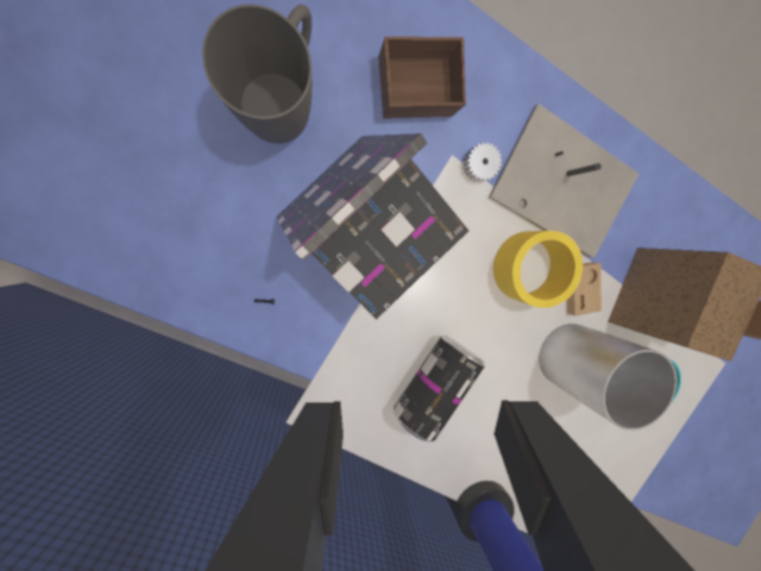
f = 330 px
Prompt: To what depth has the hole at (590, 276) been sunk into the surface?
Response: 0.3 inches

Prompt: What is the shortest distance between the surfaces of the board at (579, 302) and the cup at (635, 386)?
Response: 0.6 inches

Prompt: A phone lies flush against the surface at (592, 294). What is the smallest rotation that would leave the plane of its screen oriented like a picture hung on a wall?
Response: 90 deg

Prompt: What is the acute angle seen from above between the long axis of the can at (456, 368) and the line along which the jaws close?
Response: 56 deg

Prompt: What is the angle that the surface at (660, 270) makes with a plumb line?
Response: 0 deg

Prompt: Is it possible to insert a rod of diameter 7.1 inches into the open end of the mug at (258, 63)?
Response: No

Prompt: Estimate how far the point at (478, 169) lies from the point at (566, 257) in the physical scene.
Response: 6.4 inches

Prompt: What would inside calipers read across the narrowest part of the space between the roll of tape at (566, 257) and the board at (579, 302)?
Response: 0.5 inches

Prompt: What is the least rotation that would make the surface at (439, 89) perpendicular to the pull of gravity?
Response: 0 deg

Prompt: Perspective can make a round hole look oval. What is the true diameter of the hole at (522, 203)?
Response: 0.5 inches

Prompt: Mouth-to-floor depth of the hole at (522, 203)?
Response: 0.2 inches

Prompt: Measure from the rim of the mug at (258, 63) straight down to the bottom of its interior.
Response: 4.1 inches

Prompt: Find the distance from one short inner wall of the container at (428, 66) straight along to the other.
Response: 3.2 inches

